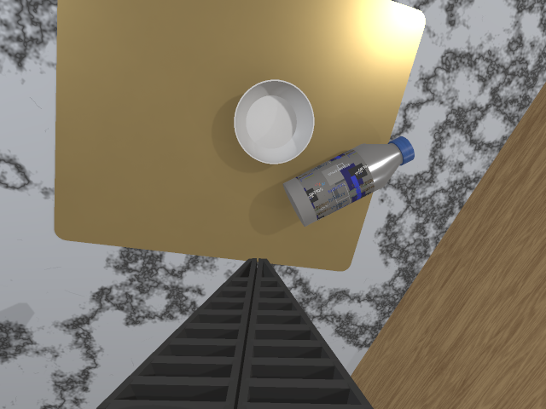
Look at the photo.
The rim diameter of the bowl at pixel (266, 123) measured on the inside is 8.0 cm.
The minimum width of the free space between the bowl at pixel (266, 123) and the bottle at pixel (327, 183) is 2.0 cm.
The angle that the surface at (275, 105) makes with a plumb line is 90 deg.
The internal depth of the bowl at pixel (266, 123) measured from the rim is 2.1 cm.
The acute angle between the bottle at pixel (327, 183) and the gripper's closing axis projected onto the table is 25 deg.
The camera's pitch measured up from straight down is 20 deg.
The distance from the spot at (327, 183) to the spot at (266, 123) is 9.2 cm.
